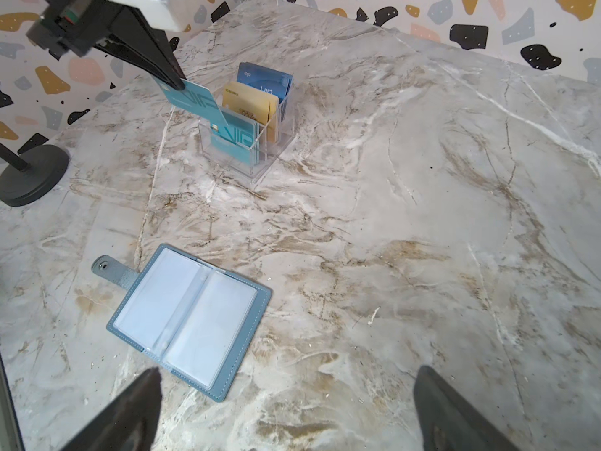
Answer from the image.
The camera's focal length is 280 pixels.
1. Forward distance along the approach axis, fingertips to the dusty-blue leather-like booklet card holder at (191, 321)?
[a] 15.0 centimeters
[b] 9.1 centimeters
a
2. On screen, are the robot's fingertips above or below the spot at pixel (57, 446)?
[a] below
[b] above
b
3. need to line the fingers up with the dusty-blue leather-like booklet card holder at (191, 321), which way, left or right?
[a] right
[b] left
b
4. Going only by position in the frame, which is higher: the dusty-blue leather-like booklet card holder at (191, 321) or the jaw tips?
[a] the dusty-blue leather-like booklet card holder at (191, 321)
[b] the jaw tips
a
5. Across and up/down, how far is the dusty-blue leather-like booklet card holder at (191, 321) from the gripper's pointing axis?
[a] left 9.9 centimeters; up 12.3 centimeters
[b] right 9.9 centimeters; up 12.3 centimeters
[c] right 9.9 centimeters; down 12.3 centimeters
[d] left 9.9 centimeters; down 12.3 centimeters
d
